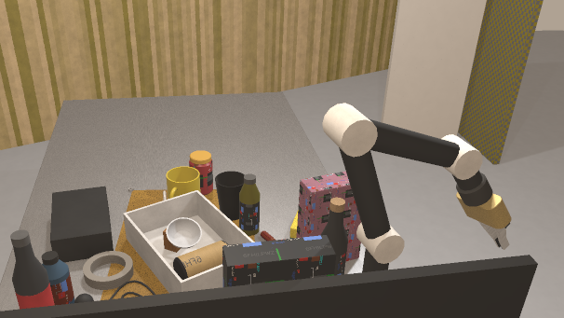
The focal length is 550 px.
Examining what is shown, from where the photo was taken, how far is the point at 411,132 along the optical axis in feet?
3.23

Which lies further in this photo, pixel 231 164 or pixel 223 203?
pixel 231 164

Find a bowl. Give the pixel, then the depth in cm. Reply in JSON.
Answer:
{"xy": [183, 232], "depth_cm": 128.7}

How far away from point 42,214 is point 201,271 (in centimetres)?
52.1

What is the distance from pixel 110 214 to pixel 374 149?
2.636 ft

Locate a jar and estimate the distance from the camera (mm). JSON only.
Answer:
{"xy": [204, 170], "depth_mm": 1498}

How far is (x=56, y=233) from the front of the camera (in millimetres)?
1248

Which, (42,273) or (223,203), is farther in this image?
(223,203)

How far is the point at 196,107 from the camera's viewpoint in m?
2.08

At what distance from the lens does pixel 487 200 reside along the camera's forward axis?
3.664ft

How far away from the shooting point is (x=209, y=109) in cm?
207.4

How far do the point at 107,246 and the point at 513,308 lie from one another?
2.925 feet

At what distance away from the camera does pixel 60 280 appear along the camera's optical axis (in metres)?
1.09

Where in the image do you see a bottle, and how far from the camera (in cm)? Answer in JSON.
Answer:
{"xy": [249, 206], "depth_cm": 133.9}

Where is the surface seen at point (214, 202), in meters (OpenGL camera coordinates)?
(-0.185, -0.120, -1.509)

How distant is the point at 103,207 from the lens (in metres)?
1.35

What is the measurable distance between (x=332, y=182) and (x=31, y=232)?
2.486 feet

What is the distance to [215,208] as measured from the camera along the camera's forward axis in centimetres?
134.9

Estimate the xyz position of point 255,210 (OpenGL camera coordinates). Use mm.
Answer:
(-65, -126, -1351)
